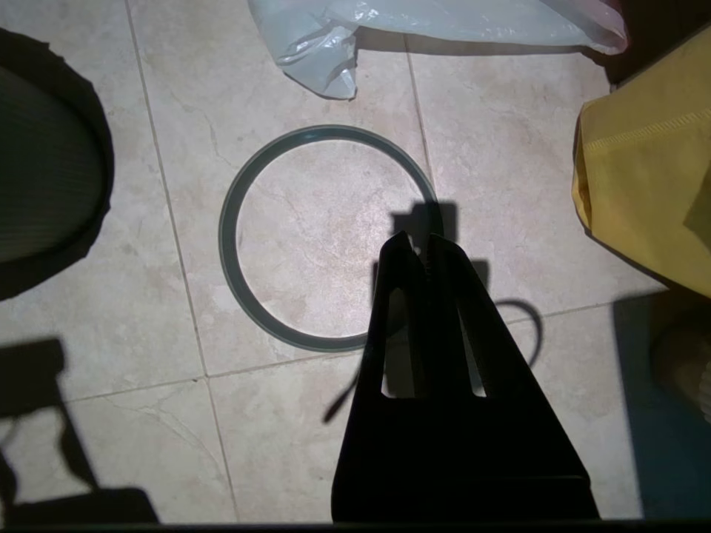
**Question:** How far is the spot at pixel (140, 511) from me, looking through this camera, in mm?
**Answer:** 602 millimetres.

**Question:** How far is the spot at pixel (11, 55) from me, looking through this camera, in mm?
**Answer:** 573 millimetres.

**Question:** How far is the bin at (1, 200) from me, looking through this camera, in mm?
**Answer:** 409 millimetres.

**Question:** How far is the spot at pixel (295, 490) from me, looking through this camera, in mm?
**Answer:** 584 millimetres.

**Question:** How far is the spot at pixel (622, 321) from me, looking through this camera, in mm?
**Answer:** 538 millimetres.

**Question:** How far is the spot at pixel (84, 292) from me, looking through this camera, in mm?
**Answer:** 586 millimetres.

